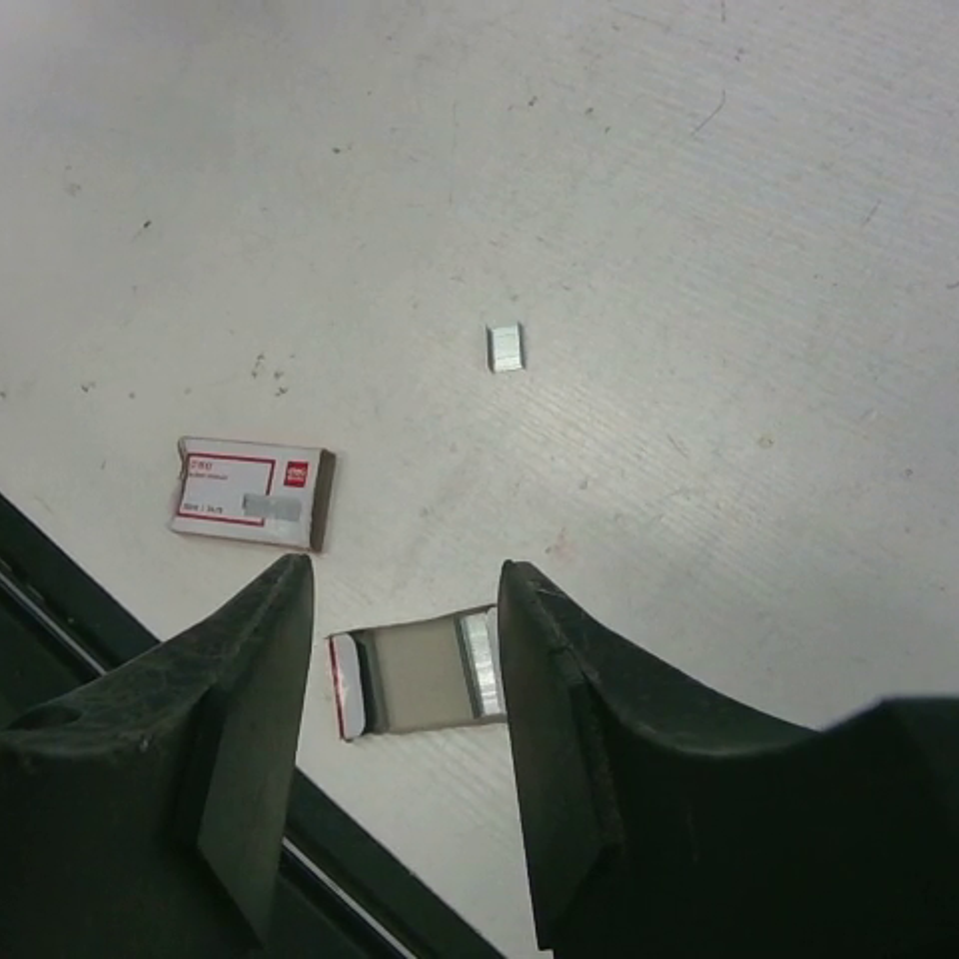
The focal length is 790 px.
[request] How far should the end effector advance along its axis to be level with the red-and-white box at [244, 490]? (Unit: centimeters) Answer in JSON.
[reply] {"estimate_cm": 11.5}
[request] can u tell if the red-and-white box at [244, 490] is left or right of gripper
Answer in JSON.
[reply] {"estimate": "left"}
